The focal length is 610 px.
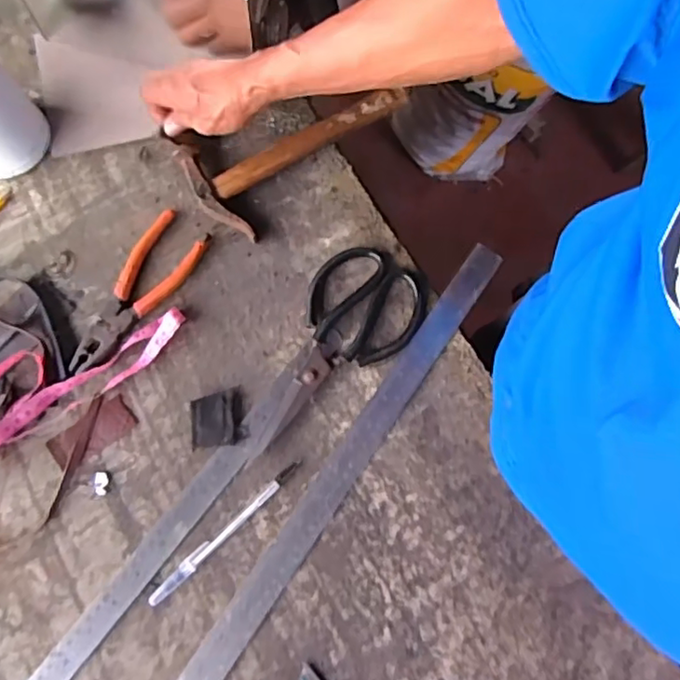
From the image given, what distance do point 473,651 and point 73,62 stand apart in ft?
2.21

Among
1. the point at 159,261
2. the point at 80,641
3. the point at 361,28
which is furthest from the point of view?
the point at 159,261

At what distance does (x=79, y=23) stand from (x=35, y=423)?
416 millimetres

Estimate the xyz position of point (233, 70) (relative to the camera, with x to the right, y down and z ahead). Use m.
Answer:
(-0.090, -0.230, 0.491)

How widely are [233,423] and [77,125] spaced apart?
34.9 cm

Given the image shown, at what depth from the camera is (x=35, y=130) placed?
1.932 feet

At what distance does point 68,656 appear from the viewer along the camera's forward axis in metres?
0.52

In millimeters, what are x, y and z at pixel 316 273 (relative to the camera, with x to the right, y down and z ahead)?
(-23, -68, 581)

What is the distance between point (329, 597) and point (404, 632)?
6.5 cm

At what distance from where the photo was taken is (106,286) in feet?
1.90

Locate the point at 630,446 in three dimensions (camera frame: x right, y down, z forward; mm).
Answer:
(141, 49, 305)

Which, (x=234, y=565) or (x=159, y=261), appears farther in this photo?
(x=159, y=261)

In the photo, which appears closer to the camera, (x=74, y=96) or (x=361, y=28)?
(x=361, y=28)

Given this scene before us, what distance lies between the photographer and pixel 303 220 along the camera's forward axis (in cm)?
59.3

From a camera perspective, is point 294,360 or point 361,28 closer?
point 361,28

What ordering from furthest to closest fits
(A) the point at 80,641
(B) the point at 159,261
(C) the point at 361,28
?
1. (B) the point at 159,261
2. (A) the point at 80,641
3. (C) the point at 361,28

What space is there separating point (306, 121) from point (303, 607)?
0.45 meters

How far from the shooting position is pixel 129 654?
522 millimetres

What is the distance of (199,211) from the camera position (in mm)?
595

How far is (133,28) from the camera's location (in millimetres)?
634

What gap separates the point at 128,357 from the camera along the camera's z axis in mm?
561

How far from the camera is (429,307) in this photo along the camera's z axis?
58.0cm

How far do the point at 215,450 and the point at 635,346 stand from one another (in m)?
0.36
